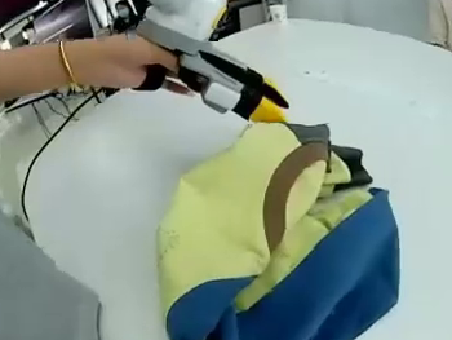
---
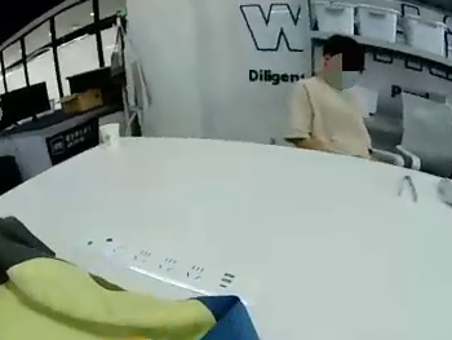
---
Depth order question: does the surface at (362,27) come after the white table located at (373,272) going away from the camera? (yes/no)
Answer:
Yes
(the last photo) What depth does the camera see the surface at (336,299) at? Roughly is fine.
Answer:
28 cm
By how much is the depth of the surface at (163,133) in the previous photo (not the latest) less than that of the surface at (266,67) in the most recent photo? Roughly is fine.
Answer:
190 cm
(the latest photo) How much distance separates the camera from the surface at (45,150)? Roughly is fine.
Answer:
186 cm
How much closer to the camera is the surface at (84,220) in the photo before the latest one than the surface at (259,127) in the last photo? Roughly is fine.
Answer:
221 cm
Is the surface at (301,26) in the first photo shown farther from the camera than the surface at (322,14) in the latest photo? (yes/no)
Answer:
No
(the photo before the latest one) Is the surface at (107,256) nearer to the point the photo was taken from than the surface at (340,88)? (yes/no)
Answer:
Yes
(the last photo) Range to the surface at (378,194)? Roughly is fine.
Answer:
54 cm
